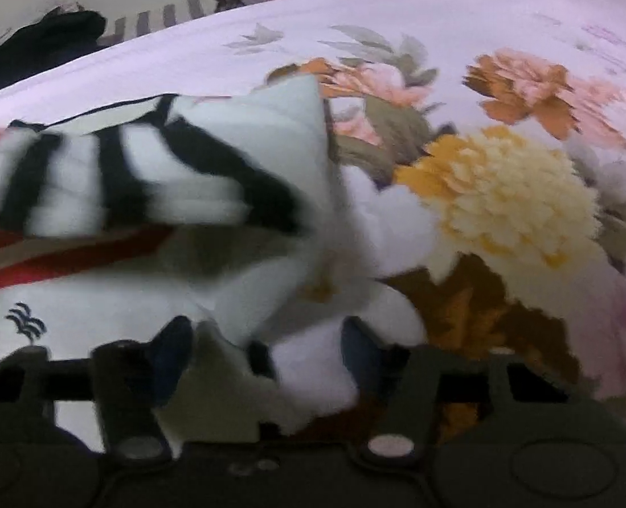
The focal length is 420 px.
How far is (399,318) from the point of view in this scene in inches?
6.63

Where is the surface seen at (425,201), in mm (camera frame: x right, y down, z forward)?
(57, -26, 209)

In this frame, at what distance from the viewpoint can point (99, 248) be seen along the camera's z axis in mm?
196

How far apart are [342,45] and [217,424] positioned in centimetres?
31.0

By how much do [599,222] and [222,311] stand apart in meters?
0.19

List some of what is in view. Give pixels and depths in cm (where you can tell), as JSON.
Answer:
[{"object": "floral pink bed cover", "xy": [534, 180], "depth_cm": 21.0}, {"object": "striped sleeve", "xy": [96, 186]}]

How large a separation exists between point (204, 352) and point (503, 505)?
0.13 metres

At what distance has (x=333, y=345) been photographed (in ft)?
0.54

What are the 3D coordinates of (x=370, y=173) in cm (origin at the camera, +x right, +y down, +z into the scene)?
(3.1, -4.3, 22.6)

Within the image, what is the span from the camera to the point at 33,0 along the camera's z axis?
1.22m

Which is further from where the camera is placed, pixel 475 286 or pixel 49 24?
pixel 49 24

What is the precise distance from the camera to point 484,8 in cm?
35.8

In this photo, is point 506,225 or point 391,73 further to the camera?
point 391,73

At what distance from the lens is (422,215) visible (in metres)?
0.20

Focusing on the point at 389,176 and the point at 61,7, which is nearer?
the point at 389,176

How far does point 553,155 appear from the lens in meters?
0.22

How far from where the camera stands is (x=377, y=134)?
246 millimetres

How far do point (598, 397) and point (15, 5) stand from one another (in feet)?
6.55
